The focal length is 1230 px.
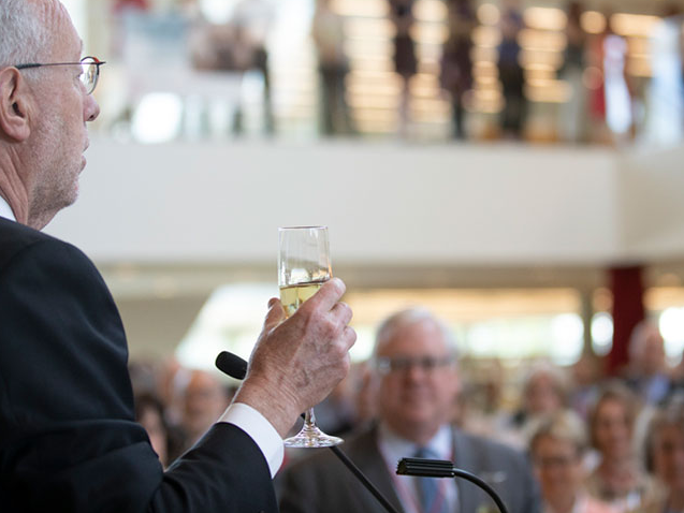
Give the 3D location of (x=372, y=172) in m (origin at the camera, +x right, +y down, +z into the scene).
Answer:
(0.27, -0.75, 10.93)

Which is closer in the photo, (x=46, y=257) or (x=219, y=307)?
(x=46, y=257)

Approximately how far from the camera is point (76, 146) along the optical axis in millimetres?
1580

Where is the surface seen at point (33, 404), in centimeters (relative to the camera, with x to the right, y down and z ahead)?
(-33, 16, 131)

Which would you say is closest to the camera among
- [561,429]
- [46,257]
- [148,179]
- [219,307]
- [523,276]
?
[46,257]

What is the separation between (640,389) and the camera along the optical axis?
8.05 metres

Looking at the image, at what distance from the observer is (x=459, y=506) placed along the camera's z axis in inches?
122

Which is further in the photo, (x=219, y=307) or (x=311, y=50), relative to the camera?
(x=219, y=307)

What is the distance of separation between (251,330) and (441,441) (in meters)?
15.2

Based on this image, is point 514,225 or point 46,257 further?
point 514,225

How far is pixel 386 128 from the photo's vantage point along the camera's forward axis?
11118 millimetres

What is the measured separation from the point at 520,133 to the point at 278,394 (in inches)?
407

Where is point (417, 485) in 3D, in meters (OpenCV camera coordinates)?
(0.19, 0.59, 3.15)

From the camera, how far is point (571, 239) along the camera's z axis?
1192 cm

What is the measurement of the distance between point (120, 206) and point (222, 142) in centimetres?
103

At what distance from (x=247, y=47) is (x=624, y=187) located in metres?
4.21

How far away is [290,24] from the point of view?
10739 mm

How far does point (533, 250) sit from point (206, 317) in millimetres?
7321

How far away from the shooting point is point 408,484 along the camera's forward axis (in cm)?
317

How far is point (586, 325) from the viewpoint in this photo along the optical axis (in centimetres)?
1753

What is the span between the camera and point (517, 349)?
19.0 metres

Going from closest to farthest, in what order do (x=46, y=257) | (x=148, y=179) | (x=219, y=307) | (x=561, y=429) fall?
(x=46, y=257), (x=561, y=429), (x=148, y=179), (x=219, y=307)

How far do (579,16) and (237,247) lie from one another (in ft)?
13.6
